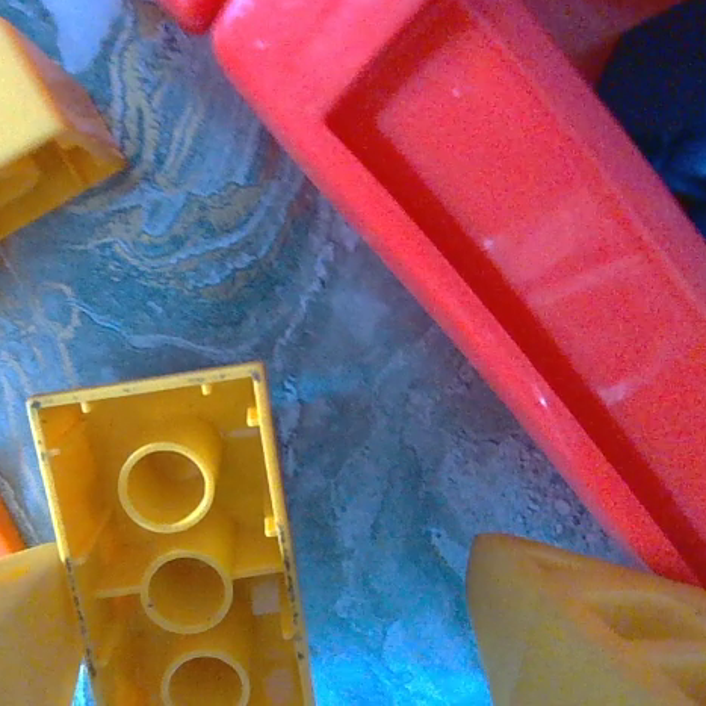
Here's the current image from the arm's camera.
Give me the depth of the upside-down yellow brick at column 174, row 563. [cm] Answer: about 8.6 centimetres
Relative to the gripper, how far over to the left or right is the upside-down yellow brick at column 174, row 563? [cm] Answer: 1.6 centimetres to the left
